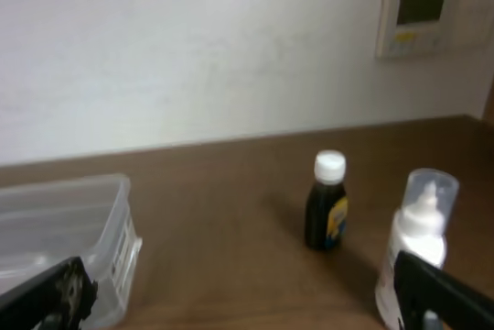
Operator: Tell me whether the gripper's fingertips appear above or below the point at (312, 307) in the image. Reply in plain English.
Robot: In the image, the gripper's fingertips are above the point at (312, 307).
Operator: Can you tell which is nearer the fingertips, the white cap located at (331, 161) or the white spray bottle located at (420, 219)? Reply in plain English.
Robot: Between the white cap located at (331, 161) and the white spray bottle, the closer to the fingers is the white spray bottle.
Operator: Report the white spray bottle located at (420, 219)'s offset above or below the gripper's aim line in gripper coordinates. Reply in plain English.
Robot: The gripper's vertical error to the white spray bottle located at (420, 219), expressed in its own frame, is 54 mm down.
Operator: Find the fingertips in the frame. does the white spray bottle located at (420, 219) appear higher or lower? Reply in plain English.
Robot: The white spray bottle located at (420, 219) is higher in the frame.
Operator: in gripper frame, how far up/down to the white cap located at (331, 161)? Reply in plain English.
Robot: In the tool frame, the vertical correction needed to align with the white cap located at (331, 161) is 51 mm down.
